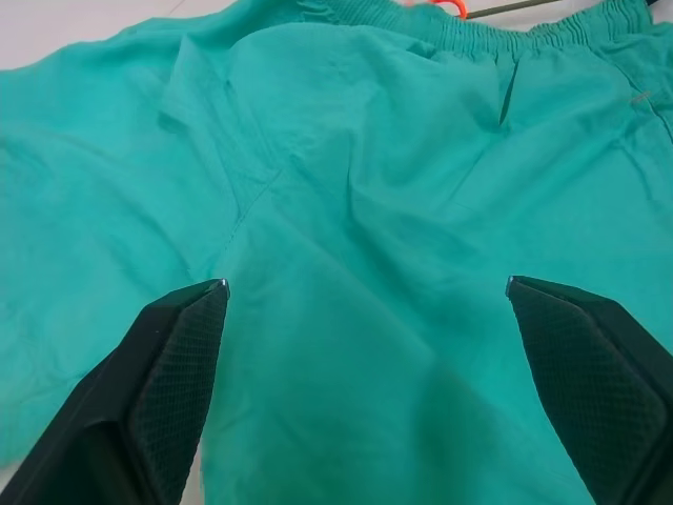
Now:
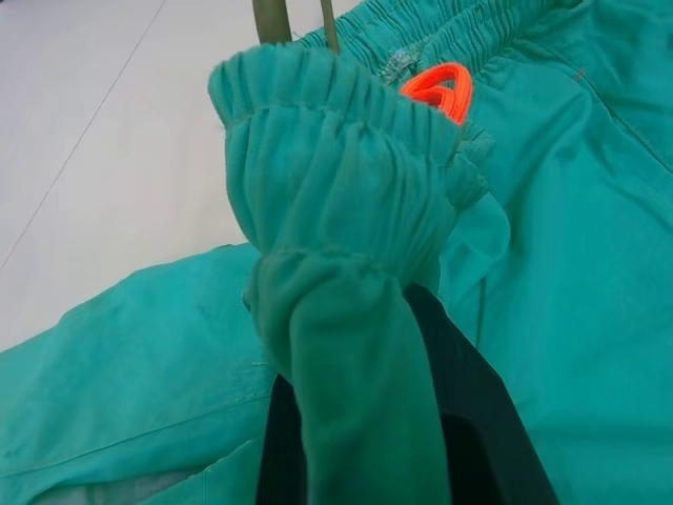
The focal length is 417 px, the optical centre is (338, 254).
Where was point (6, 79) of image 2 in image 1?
out of view
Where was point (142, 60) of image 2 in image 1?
out of view
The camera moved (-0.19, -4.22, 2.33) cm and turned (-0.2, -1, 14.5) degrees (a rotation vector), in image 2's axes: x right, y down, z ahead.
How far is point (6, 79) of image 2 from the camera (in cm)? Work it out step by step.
Match in image 1: out of view, so can't triangulate
Depth ≈ 37.2 cm
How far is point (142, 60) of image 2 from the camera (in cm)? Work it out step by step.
Match in image 1: out of view, so can't triangulate
Depth ≈ 33.6 cm
